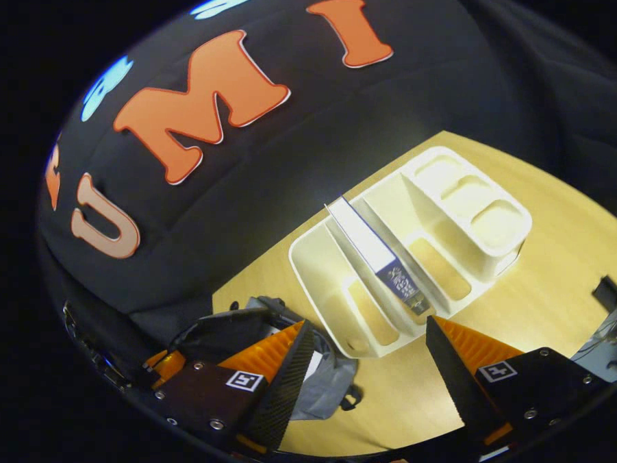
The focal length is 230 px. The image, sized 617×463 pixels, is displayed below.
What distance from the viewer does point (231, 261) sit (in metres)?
0.76

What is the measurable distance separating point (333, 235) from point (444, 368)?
30.3cm

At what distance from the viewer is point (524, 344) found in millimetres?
174

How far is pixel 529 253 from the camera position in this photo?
0.826 feet

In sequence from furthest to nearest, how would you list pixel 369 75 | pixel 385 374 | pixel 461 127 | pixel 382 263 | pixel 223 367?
pixel 461 127, pixel 369 75, pixel 385 374, pixel 382 263, pixel 223 367

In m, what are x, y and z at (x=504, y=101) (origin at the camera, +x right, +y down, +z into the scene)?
(0.766, -0.658, 0.466)

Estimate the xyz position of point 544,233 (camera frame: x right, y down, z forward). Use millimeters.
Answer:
(464, 4, 241)

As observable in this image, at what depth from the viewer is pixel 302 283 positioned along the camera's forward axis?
0.35 meters

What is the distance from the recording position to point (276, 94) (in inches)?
16.11

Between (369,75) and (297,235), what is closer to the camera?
(369,75)

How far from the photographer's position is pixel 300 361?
108 mm

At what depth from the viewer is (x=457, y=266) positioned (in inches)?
13.71

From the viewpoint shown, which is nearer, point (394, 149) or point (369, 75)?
point (369, 75)

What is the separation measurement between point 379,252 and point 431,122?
66.0 centimetres

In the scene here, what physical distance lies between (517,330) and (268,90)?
74.2cm

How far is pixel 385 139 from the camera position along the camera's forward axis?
1.925 feet

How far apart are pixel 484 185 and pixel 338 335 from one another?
1.152ft

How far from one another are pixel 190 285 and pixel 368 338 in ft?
2.41

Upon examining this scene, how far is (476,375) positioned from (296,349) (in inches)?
3.73

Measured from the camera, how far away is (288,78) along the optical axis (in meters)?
0.39

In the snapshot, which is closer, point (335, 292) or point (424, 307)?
point (424, 307)

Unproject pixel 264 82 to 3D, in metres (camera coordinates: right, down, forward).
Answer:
(-0.126, -0.374, 0.378)

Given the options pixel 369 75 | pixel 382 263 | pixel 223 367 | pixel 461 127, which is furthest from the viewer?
pixel 461 127
